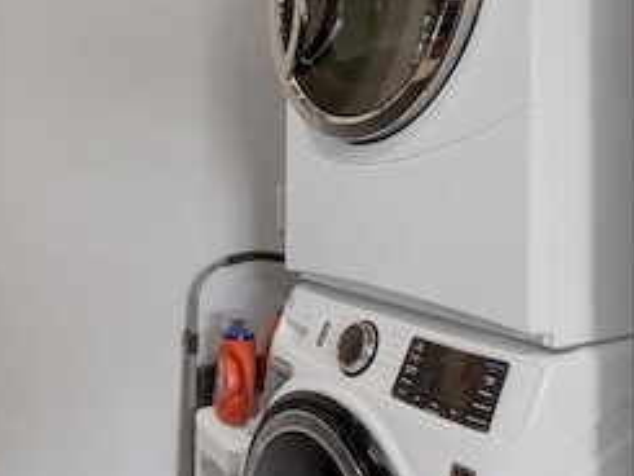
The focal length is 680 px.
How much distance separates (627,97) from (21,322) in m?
1.43

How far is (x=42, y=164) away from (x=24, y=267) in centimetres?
25

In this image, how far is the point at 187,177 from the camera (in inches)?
73.4

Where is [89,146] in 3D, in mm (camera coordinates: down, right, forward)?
(-241, -574, 1727)

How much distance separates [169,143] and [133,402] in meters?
0.69

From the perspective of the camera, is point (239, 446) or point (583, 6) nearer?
point (583, 6)

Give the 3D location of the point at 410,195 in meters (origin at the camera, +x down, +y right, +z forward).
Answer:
(-0.07, 0.14, 1.01)

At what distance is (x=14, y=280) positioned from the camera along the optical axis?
5.49 ft

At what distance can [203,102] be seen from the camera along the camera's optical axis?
1863mm

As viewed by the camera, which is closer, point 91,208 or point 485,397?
point 485,397

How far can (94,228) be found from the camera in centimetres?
176

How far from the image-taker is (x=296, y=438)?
1.17 metres

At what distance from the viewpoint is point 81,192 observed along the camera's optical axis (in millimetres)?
1732

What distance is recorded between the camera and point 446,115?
3.07 feet

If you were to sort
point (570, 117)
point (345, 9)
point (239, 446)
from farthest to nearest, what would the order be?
point (239, 446) → point (345, 9) → point (570, 117)

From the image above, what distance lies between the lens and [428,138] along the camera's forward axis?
0.97 m

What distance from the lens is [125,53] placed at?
5.72 feet

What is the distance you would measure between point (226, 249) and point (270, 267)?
15cm

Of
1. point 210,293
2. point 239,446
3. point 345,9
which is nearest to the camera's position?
point 345,9

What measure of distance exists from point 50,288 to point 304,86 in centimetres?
91

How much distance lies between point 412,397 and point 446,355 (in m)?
0.07

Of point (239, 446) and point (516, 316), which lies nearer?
point (516, 316)

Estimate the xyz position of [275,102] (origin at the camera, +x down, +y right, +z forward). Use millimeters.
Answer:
(-408, -119, 1976)
